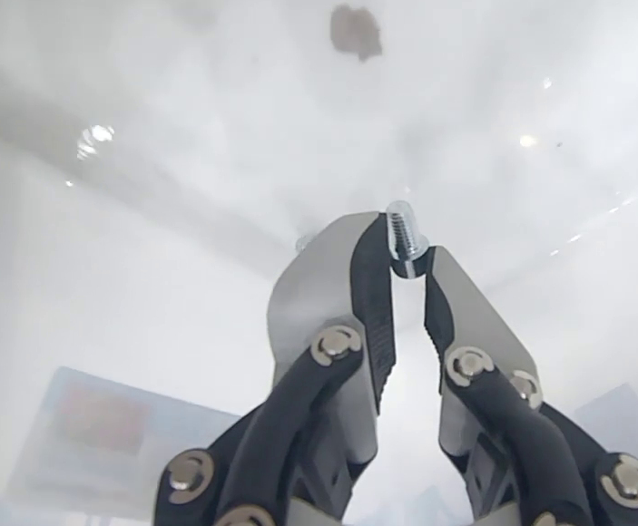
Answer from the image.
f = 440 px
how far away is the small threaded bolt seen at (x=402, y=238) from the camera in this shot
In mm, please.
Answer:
128
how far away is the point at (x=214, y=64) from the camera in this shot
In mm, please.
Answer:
111
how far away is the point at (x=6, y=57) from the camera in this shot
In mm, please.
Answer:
113
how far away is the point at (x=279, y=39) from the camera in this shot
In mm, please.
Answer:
105
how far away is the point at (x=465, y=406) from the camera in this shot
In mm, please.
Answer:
80
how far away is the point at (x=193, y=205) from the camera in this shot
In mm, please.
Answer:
143
